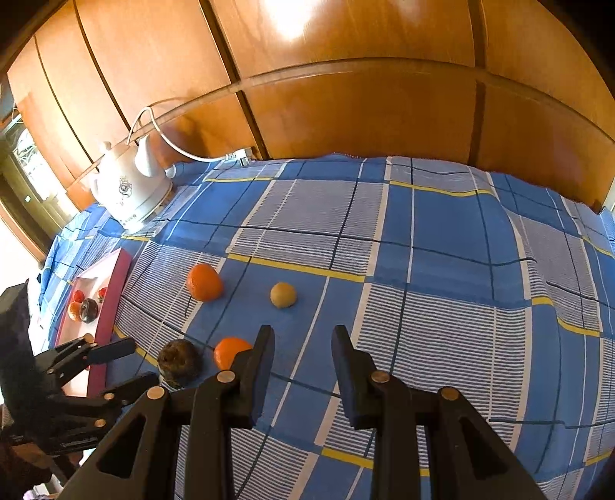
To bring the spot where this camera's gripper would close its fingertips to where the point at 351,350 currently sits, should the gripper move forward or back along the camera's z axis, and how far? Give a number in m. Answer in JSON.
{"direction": "back", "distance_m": 0.032}

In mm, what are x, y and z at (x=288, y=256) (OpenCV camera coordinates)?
(-15, -13, 258)

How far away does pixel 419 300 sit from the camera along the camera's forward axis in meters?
0.194

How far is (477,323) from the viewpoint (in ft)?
0.539

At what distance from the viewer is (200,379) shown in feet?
0.637

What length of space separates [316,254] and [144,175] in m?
0.367

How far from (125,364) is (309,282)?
0.816 ft

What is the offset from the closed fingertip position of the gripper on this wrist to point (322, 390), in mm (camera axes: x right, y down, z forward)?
(15, 61, 40)

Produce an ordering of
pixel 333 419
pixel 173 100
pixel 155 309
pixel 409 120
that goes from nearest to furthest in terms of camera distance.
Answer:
pixel 333 419
pixel 155 309
pixel 409 120
pixel 173 100

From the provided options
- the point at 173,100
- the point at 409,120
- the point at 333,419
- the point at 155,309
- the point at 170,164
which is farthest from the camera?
the point at 170,164

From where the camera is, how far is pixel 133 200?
1.156 ft

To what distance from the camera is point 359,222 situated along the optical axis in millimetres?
262

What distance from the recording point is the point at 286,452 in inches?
5.58

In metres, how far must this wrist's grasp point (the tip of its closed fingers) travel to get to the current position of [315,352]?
0.071

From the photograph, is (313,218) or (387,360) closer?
(387,360)

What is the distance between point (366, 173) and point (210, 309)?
0.272 meters

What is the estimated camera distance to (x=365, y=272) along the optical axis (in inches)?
8.82

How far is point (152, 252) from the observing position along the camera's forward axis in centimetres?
32.2

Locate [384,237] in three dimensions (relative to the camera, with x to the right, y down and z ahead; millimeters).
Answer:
(88, -33, 242)

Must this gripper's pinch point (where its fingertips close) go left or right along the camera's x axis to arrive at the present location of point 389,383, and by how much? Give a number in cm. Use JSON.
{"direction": "right", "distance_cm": 3.0}

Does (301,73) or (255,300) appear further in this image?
(301,73)

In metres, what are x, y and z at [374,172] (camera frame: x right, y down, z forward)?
(0.103, -0.136, 0.307)

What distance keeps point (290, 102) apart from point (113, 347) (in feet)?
1.362

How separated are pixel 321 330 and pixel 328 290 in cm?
4.0

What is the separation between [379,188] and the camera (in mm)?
288

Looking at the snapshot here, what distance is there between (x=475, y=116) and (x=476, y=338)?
0.312m

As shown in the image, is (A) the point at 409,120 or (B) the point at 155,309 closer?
(B) the point at 155,309
